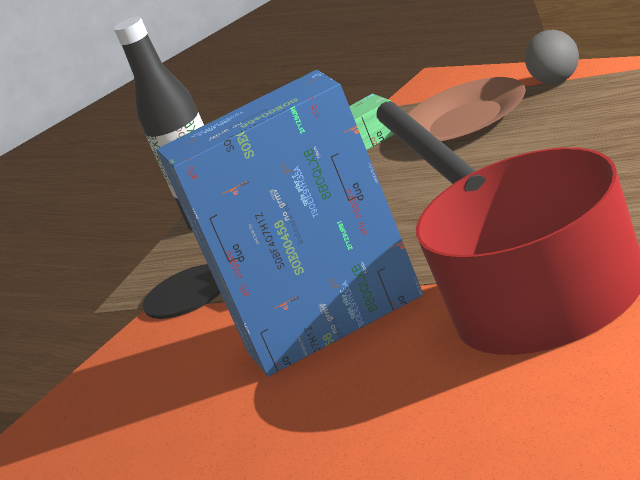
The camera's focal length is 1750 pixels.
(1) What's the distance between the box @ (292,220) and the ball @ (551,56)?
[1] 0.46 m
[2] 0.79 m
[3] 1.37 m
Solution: [1] 0.46 m
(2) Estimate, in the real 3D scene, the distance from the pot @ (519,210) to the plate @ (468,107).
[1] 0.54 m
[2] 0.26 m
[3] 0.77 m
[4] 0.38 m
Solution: [4] 0.38 m
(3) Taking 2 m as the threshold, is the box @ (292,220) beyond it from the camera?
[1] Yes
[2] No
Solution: [2] No
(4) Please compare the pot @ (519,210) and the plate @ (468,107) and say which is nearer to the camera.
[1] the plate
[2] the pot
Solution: [2] the pot
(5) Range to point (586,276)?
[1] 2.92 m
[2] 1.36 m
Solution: [2] 1.36 m
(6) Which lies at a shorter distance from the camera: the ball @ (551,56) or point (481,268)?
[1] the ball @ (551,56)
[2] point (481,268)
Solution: [2] point (481,268)
